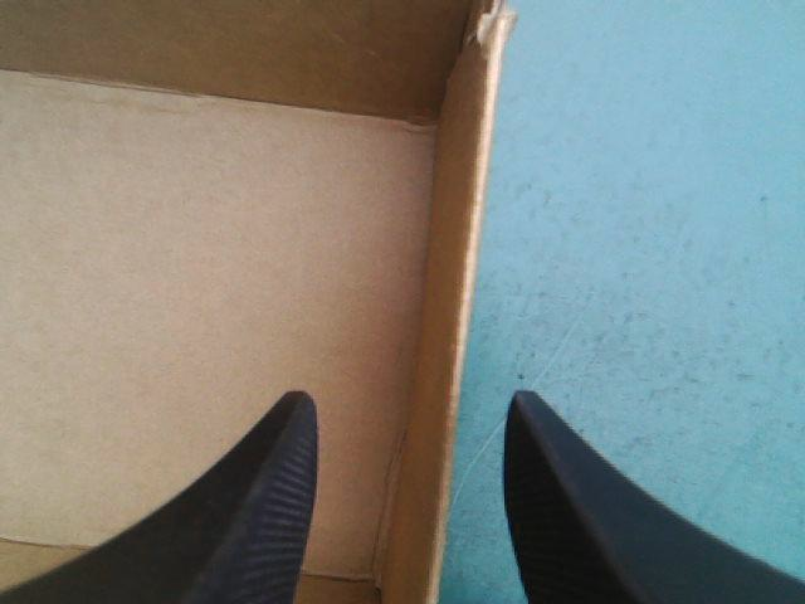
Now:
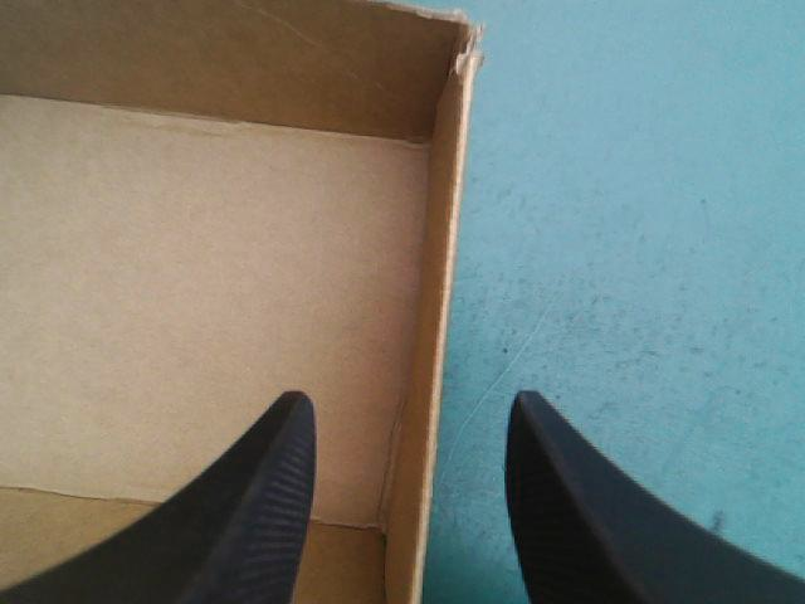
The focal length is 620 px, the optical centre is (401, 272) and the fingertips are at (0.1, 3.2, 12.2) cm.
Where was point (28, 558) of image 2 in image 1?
out of view
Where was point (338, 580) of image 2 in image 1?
out of view
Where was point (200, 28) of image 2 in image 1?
out of view
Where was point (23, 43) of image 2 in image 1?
out of view
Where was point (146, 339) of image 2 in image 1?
[97, 362]
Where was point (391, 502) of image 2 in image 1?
[388, 551]
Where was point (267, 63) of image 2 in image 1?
[226, 22]
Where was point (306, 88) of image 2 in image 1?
[279, 55]
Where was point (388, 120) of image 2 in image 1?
[384, 95]
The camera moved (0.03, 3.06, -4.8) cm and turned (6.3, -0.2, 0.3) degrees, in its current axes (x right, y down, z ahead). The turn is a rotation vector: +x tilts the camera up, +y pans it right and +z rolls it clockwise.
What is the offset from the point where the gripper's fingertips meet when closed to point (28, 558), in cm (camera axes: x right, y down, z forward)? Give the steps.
Match in image 1: out of view, so can't triangulate
Depth ≈ 22.0 cm
Right of the camera ≈ -13.1 cm
Down from the camera ≈ 10.0 cm
Offset = (right, down, depth) − fingertips = (-13.1, 10.0, 22.0) − (0.1, 3.2, 12.2) = (-13.2, 6.8, 9.8) cm
If I closed now, would that point be between the fingertips? no
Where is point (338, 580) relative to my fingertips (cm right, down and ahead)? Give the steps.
Match in image 1: out of view, so can't triangulate
Depth ≈ 23.1 cm
Right of the camera = (x − centre x) × depth / focal length = (338 − 401) × 23.1 / 620 = -2.3 cm
Down from the camera = (y − centre y) × depth / focal length = (580 − 272) × 23.1 / 620 = 11.5 cm
Offset = (right, down, depth) − fingertips = (-2.3, 11.5, 23.1) − (0.1, 3.2, 12.2) = (-2.4, 8.3, 10.9) cm
If I closed now, would that point be between the fingertips? no
